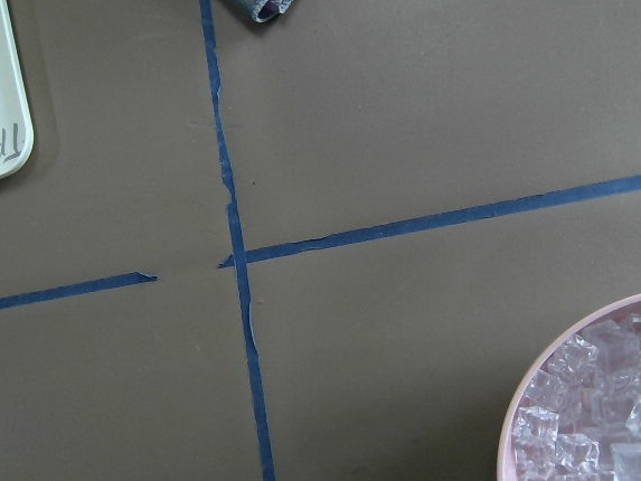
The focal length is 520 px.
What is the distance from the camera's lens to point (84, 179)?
455mm

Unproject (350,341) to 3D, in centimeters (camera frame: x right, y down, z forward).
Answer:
(2.3, 7.7, 39.0)

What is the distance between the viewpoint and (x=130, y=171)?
17.52 inches

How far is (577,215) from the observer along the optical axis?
0.360 m

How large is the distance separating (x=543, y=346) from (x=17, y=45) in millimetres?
521

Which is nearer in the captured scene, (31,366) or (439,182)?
(439,182)

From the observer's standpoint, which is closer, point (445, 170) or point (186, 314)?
point (445, 170)

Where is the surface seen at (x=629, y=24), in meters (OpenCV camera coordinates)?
(0.217, -0.152, 0.363)

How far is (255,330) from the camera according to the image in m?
0.408

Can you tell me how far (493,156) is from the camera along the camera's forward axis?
1.236 feet

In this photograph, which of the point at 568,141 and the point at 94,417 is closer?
the point at 568,141

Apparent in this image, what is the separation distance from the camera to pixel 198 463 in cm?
41.0

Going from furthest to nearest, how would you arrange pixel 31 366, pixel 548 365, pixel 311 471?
pixel 31 366
pixel 311 471
pixel 548 365

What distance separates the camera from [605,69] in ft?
1.194

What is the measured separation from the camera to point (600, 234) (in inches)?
14.01

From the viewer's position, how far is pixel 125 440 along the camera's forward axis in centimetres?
42.6

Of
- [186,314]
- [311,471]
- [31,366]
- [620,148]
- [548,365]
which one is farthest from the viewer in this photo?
[31,366]

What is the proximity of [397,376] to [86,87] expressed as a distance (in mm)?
364

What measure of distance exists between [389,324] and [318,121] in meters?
0.168

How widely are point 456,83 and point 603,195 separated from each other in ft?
0.430

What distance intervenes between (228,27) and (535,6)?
24.0 centimetres

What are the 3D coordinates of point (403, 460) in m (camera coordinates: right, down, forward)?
(0.060, 0.160, 0.374)

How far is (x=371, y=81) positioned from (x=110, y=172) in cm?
23.6
